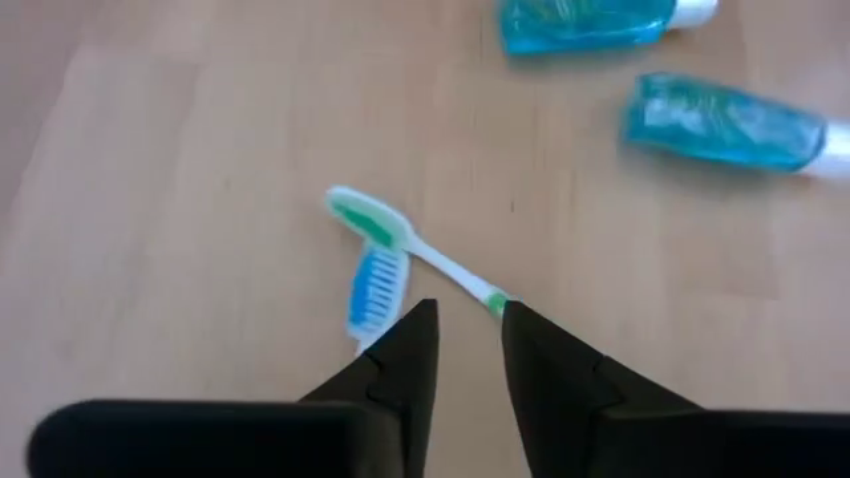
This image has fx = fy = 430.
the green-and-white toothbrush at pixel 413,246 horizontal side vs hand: Left.
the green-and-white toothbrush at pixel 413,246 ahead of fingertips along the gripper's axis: 4.9 cm.
